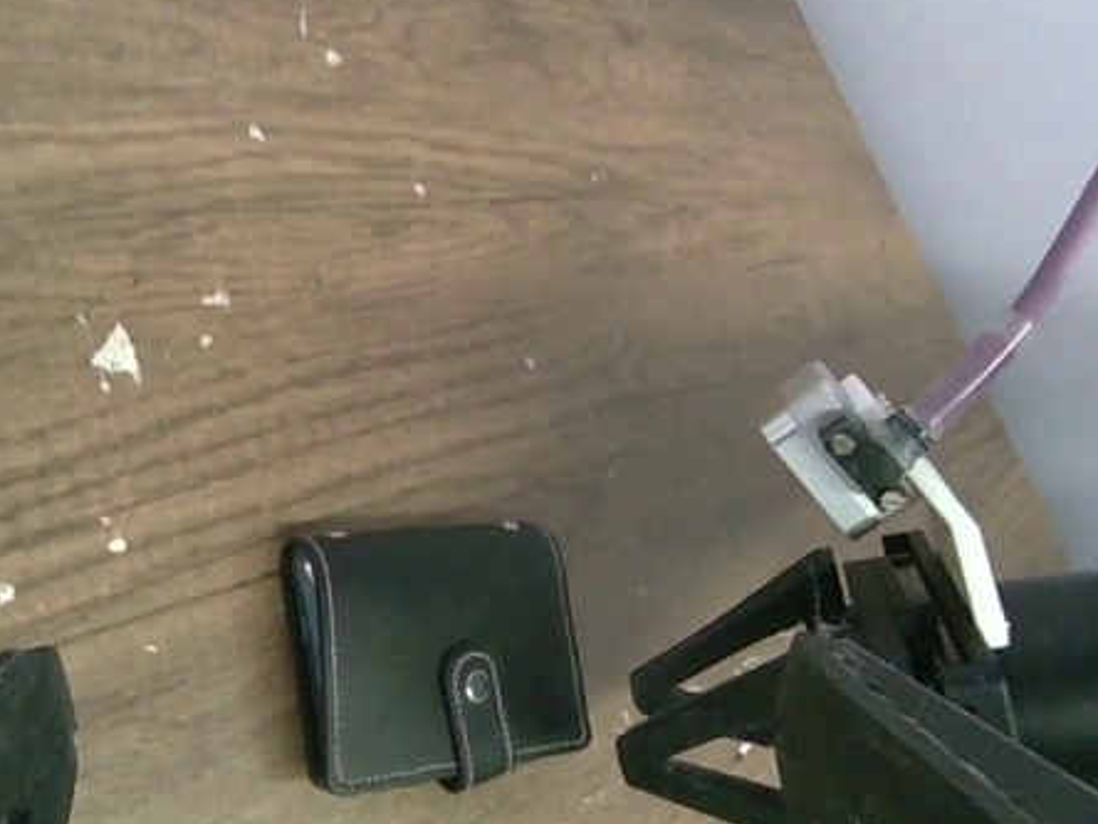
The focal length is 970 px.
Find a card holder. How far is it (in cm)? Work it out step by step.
Pixel: (429, 634)
Edge pixels: (416, 527), (456, 791)
Apparent size = √((456 − 416)² + (791 − 527)²) = 267 px
True size ≈ 8.1 cm
Distance = focal length × true size / apparent size = 970 × 8.1 / 267 = 29.4 cm
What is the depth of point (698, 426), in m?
0.46
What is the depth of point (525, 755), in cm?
30.8
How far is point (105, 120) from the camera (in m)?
0.33
